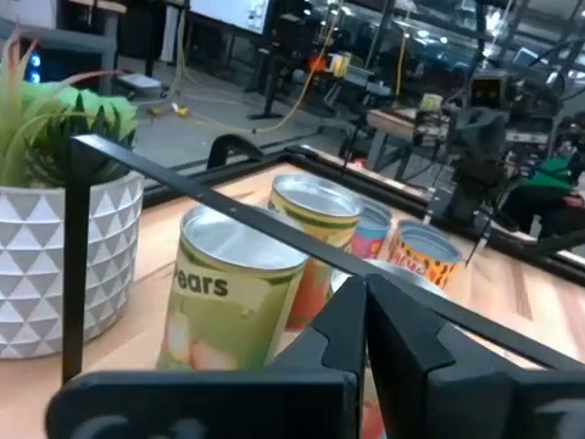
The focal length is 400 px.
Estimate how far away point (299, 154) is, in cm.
85.2
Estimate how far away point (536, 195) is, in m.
2.10
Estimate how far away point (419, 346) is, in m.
0.07
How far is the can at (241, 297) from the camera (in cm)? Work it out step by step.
Physical span: about 5.8 cm
Edges: (172, 285), (288, 306)
Span in the image = sqrt((288 - 172)^2 + (306 - 285)^2) = 118 px
Distance from the camera = focal length * physical span / span in the image = 400 * 5.8 / 118 = 19.7 cm
